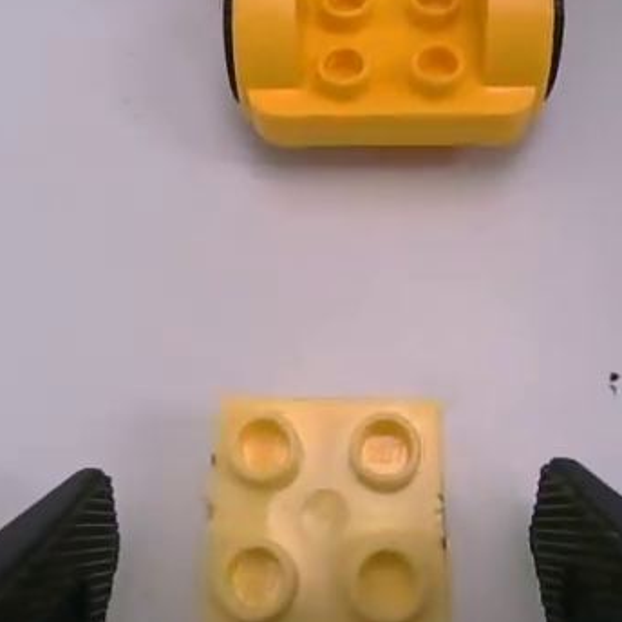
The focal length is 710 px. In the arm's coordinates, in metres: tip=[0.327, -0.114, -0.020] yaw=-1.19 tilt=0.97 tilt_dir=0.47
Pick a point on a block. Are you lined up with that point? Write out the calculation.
Block: at (326, 528)
Where the gripper would land if lowered vertically: (326, 503)
Gap right in the picture: about 0.001 m
Gap up in the picture: about -0.004 m
Picture right, in the arm's axes = (cos(yaw), sin(yaw)) = (cos(-1.19), sin(-1.19)) = (0.372, -0.928)
Picture up, in the arm's axes = (-sin(yaw), cos(yaw)) = (0.928, 0.372)
Move = gap right * picture right + gap up * picture up = 0.001 * (0.372, -0.928) + (-0.004) * (0.928, 0.372) = (-0.003, -0.002) m
New position = tip + move = (0.327, -0.114) + (-0.003, -0.002) = (0.324, -0.116) m
Length of the move = sqrt((-0.003)^2 + (-0.002)^2) = 0.004 m
Lined up (within 0.02 m)? 0.004 < 0.02, so yes
